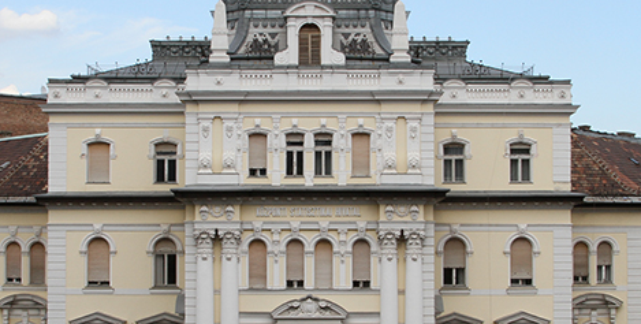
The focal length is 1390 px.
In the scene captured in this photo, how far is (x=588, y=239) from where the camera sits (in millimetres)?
58169

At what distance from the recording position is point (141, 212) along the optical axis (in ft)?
182

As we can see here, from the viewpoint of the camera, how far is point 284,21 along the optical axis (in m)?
59.1

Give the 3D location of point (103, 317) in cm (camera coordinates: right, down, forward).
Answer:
(-862, 617, 5536)

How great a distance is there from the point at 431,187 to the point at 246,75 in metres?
8.10

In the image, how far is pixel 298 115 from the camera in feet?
172

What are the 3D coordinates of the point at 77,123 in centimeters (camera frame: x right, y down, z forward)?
(-971, -153, 5543)

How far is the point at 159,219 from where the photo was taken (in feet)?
183

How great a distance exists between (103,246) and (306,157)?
9.67 metres

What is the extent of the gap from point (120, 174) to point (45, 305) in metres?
7.33

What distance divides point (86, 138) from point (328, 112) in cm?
1021

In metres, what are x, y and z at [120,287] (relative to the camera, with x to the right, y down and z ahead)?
(-7.96, 5.01, 55.66)

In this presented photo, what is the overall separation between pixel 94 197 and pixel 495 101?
16.4m

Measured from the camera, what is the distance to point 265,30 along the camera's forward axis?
5938 centimetres

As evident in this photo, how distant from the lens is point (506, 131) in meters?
55.4

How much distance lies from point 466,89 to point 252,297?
11948 mm

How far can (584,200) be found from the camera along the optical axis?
2268 inches

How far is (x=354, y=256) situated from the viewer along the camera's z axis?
172 ft
